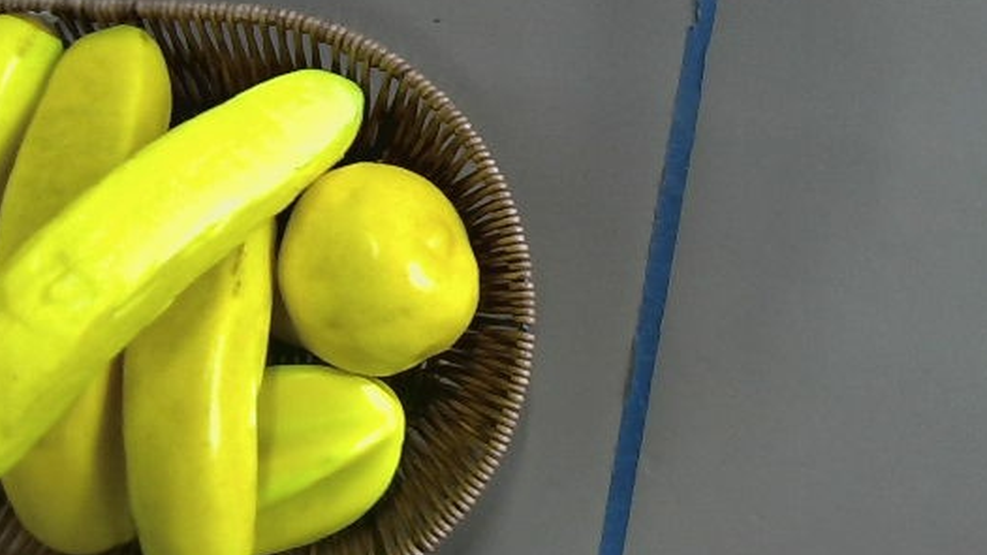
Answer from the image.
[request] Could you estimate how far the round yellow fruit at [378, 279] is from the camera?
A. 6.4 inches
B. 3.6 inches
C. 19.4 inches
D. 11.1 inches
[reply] D
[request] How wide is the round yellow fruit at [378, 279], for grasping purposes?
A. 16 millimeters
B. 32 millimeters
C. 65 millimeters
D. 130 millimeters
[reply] C
